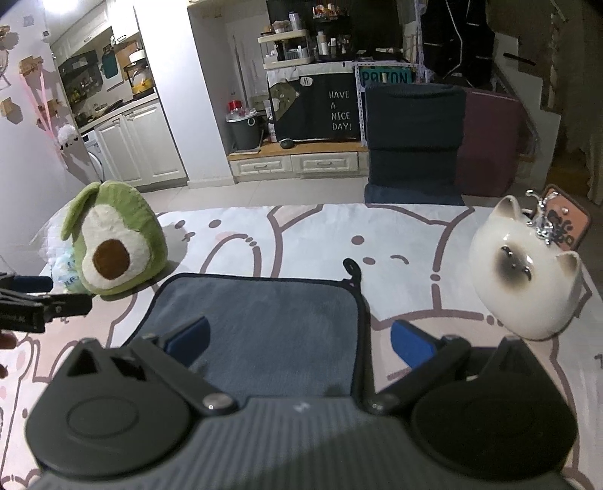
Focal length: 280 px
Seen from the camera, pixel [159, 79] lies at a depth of 160 centimetres.
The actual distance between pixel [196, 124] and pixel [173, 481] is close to 227 centimetres.
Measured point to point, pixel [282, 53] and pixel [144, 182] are 177 centimetres apart.
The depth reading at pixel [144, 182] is 238 centimetres.
